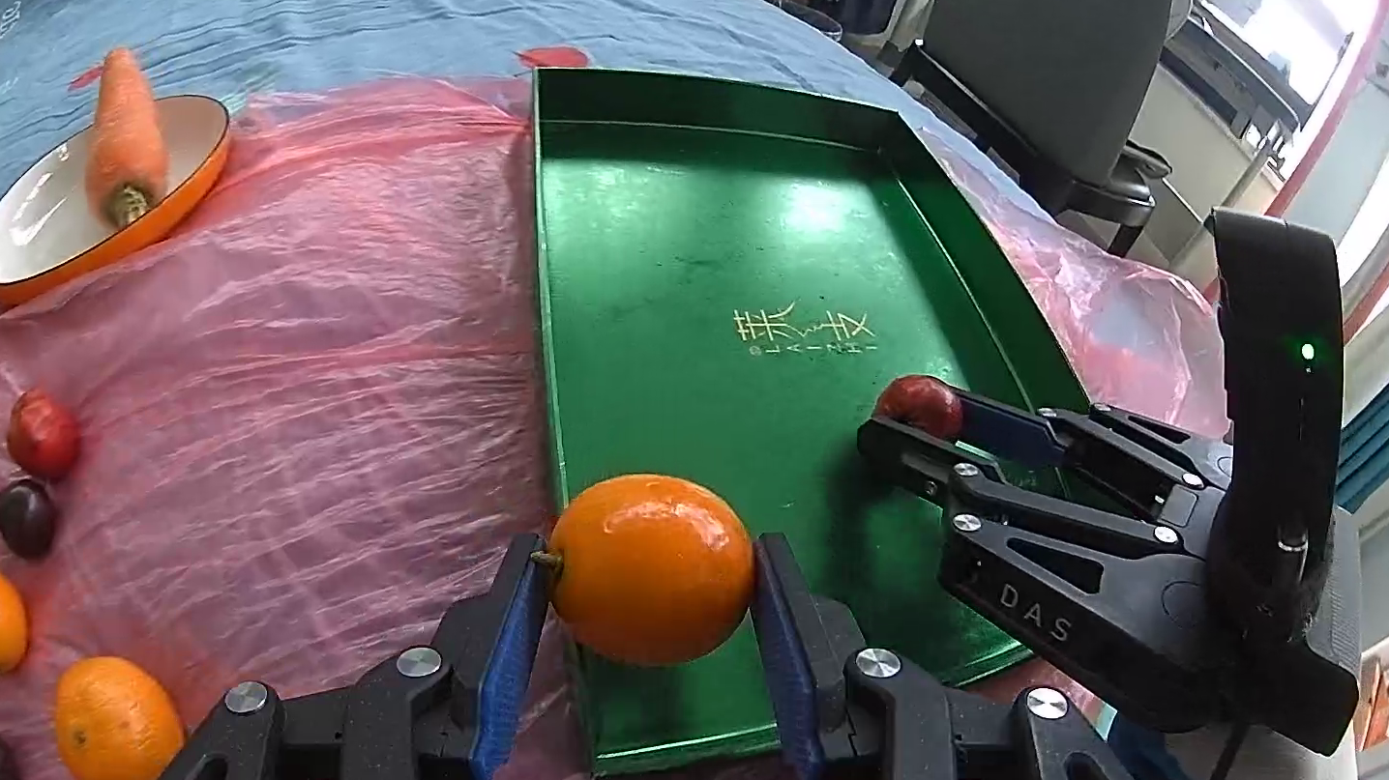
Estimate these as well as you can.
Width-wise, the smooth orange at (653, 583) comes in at 3.7 centimetres.
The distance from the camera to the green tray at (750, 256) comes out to 25.3 centimetres.
